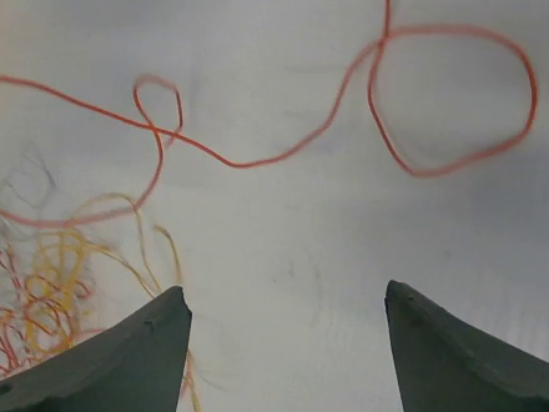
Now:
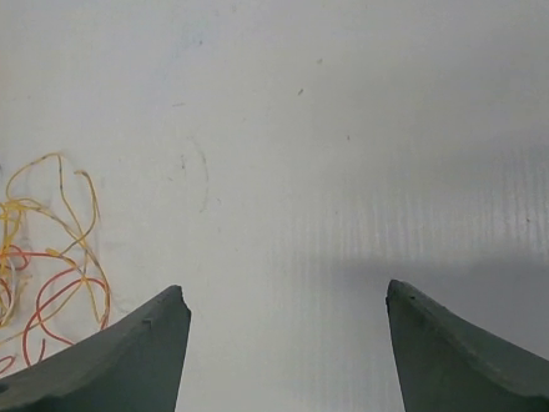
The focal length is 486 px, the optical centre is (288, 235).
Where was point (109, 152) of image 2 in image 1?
[197, 222]
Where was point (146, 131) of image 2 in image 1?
[247, 218]
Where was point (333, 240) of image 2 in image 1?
hidden
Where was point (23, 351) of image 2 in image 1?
hidden
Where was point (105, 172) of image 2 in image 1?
[192, 242]
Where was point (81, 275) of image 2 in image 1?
hidden
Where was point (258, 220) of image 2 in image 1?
[376, 357]
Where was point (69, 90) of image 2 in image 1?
[145, 131]
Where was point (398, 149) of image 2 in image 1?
[547, 345]
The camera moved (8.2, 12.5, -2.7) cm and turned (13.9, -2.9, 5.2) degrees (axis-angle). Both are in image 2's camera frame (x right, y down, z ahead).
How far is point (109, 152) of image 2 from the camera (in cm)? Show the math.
Same point in image 1: (197, 222)
Lens distortion: small
Without the rotation = (197, 222) rotated by (-13.9, 2.9, -5.2) degrees = (225, 348)
Parallax in y = 348 - 152 = 196 px
Pixels from centre = 348 - 235 = 113 px
Depth = (focal length * move down - pixels from centre * move ahead) / parallax = (486 * 12.5 - 113 * (-2.7)) / 196 = (6075 - (-305.1)) / 196 = 6380.1 / 196 = 32.6 cm
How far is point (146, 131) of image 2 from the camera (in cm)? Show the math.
Same point in image 1: (247, 218)
Lens distortion: small
Without the rotation = (247, 218) rotated by (-13.9, 2.9, -5.2) degrees = (275, 340)
Parallax in y = 340 - 131 = 209 px
Pixels from centre = 340 - 235 = 105 px
Depth = (focal length * move down - pixels from centre * move ahead) / parallax = (486 * 12.5 - 105 * (-2.7)) / 209 = (6075 - (-283.5)) / 209 = 6358.5 / 209 = 30.4 cm
